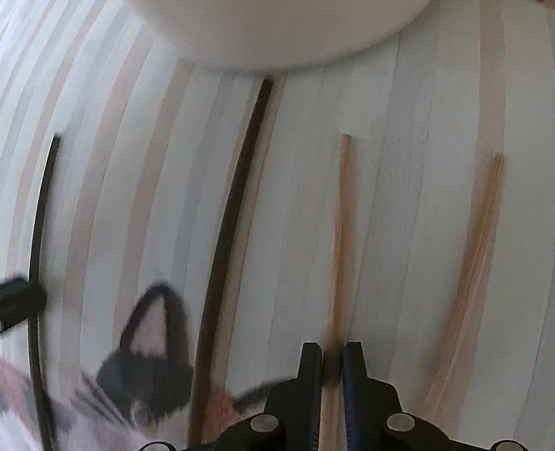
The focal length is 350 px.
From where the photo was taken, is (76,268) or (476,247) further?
(76,268)

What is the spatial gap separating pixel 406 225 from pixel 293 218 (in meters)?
0.04

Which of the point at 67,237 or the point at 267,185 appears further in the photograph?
the point at 67,237

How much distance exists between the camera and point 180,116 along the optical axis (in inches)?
5.79

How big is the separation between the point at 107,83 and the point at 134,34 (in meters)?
0.03

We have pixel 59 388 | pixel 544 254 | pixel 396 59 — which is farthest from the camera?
pixel 59 388

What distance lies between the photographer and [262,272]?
129mm

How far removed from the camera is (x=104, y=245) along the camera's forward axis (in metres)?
0.15

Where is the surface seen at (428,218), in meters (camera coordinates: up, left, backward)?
(0.003, -0.053, -0.117)

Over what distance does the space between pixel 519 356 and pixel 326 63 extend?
14.0 cm

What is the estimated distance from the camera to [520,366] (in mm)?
101

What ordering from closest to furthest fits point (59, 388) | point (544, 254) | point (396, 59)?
point (544, 254) → point (396, 59) → point (59, 388)

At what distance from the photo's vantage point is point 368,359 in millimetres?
115

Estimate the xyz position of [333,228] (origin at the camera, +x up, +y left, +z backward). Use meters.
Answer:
(-0.001, -0.020, -0.125)

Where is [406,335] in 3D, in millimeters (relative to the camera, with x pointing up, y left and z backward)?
(-38, -45, -113)

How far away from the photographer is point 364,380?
0.09 meters

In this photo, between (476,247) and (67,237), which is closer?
(476,247)

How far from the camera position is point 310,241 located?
126 mm

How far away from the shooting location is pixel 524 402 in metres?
0.10

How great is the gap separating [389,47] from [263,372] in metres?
0.14

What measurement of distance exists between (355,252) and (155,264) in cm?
8.1

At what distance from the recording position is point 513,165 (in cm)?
11.2

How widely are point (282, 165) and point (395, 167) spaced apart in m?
0.04
